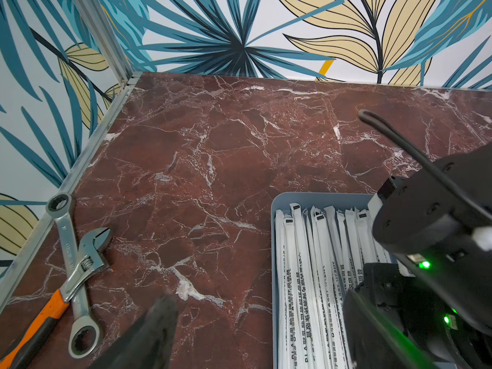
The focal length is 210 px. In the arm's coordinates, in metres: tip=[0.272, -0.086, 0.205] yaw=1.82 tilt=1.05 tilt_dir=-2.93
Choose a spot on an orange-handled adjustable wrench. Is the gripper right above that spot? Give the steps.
Orange-handled adjustable wrench: pixel (78, 281)
Spot straight below the gripper: (248, 319)
Offset right in the picture ≈ -0.218 m
Offset up in the picture ≈ 0.038 m
Picture right, in the arm's axes = (cos(yaw), sin(yaw)) = (cos(1.82), sin(1.82)) = (-0.247, 0.969)
Picture up, in the arm's axes = (-sin(yaw), cos(yaw)) = (-0.969, -0.247)
Move = offset right × picture right + offset up × picture up = -0.218 × (-0.247, 0.969) + 0.038 × (-0.969, -0.247) = (0.017, -0.221) m
Goal = tip + move = (0.272, -0.086) + (0.017, -0.221) = (0.289, -0.307) m
Length of the move = √(0.017² + (-0.221)²) = 0.222 m
Lined up (within 0.02 m)? 0.222 ≥ 0.02, so no
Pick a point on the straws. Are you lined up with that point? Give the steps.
Straws: pixel (303, 272)
Spot straight below the gripper: (248, 319)
Offset right in the picture ≈ 0.070 m
Offset up in the picture ≈ 0.049 m
Picture right, in the arm's axes = (cos(yaw), sin(yaw)) = (cos(1.82), sin(1.82)) = (-0.247, 0.969)
Picture up, in the arm's axes = (-sin(yaw), cos(yaw)) = (-0.969, -0.247)
Move = offset right × picture right + offset up × picture up = 0.070 × (-0.247, 0.969) + 0.049 × (-0.969, -0.247) = (-0.065, 0.056) m
Goal = tip + move = (0.272, -0.086) + (-0.065, 0.056) = (0.207, -0.030) m
Length of the move = √((-0.065)² + 0.056²) = 0.086 m
Lined up (within 0.02 m)? 0.086 ≥ 0.02, so no
